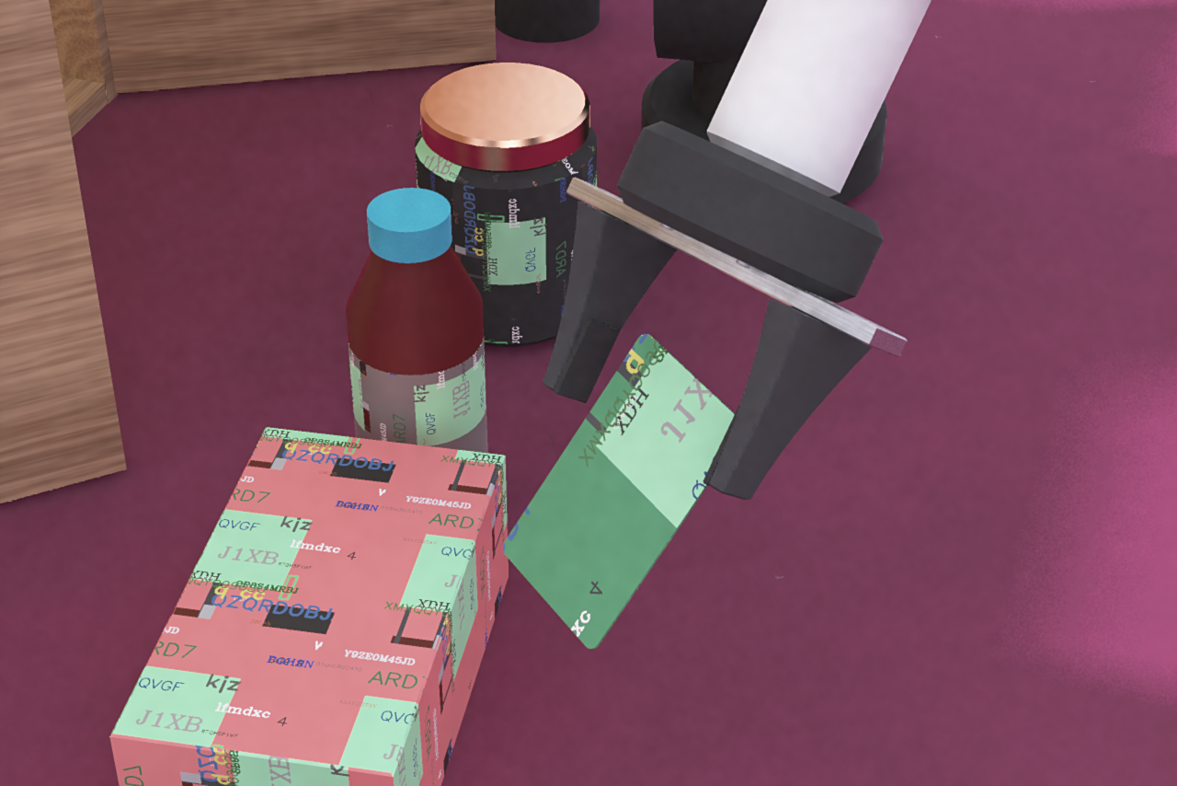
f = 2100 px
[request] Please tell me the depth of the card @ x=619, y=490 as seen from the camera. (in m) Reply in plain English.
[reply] About 0.651 m from the camera.
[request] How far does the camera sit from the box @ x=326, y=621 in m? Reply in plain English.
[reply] Looks like 0.692 m.
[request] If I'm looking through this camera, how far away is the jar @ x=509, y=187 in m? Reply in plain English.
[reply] The depth is 0.865 m.
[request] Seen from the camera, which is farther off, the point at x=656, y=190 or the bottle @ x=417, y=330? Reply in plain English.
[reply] That's the bottle @ x=417, y=330.
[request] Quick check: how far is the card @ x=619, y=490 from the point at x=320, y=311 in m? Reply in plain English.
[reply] Estimated: 0.326 m.
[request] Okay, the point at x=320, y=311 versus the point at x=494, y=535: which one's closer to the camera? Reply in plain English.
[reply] The point at x=494, y=535 sits closer.
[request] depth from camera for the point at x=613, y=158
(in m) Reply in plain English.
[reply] Roughly 1.050 m.
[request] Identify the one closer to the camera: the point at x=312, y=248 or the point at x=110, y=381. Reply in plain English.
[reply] Going with the point at x=110, y=381.
